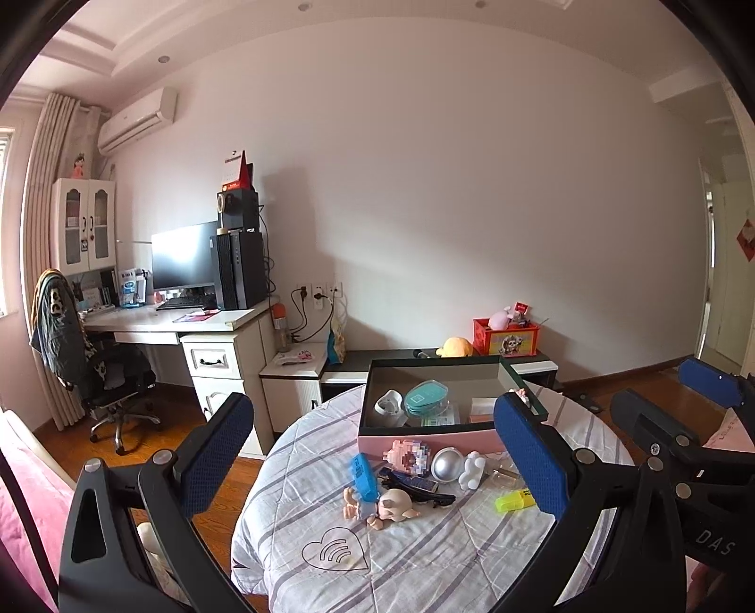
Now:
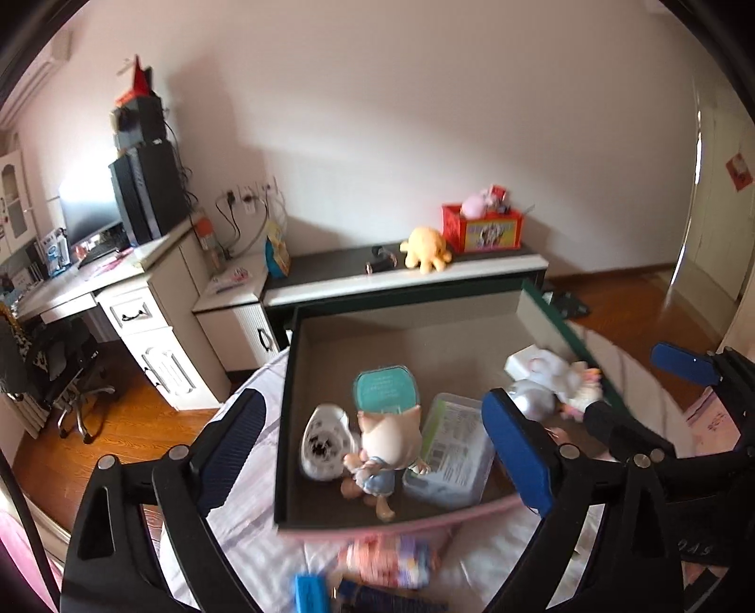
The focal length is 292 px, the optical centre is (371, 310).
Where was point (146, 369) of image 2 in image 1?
[206, 410]
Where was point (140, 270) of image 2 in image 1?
[230, 328]
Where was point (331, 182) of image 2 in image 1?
[386, 293]
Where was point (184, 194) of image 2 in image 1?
[266, 280]
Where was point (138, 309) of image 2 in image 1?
[218, 358]
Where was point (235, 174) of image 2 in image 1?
[310, 274]
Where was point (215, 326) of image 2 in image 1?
[275, 391]
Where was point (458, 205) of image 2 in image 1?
[486, 320]
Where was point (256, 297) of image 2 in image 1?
[316, 374]
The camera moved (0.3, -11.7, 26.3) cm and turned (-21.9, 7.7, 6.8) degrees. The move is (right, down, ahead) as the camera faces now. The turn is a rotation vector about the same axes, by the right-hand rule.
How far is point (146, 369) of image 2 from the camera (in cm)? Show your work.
Match in image 1: (206, 410)
Lens distortion: too large to triangulate
Depth by eye ≈ 91.9 cm
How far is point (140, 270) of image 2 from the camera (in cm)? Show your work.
Match in image 1: (230, 328)
Lens distortion: too large to triangulate
Depth by eye ≈ 69.4 cm
